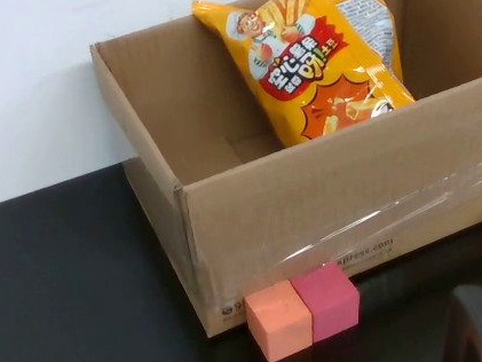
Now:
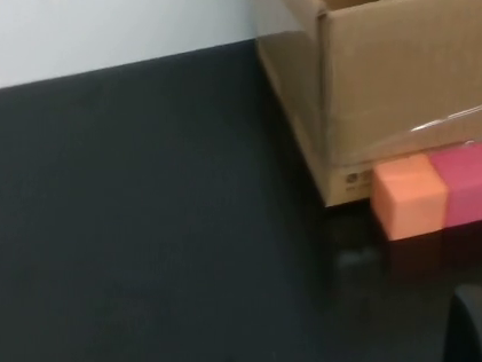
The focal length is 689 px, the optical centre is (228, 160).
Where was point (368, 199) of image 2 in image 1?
[244, 324]
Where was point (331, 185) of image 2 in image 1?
[209, 320]
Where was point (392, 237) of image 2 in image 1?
[270, 360]
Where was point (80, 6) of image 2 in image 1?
out of view
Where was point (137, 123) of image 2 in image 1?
[17, 272]
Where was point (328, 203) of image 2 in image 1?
[209, 334]
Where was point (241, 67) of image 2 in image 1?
[112, 198]
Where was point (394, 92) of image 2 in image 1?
[251, 239]
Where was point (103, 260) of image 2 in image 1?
out of view
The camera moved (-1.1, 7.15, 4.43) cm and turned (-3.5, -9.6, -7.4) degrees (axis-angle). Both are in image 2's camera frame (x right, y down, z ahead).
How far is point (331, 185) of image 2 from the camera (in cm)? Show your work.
In image 1: (209, 320)
Lens distortion: small
Corrected for the turn = (209, 320) rotated by (3.5, 9.6, 7.4) degrees = (307, 281)
Disparity in y = 281 - 185 = 96 px
Pixels from centre = 281 - 160 = 121 px
Depth = (focal length × move down - pixels from centre × move ahead) / disparity = (689 × 7.15 - 121 × 4.43) / 96 = (4926.35 - 536.03) / 96 = 4390.32 / 96 = 45.7 cm
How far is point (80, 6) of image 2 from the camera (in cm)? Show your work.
In image 1: out of view, so can't triangulate
Estimated depth ≈ 60.4 cm
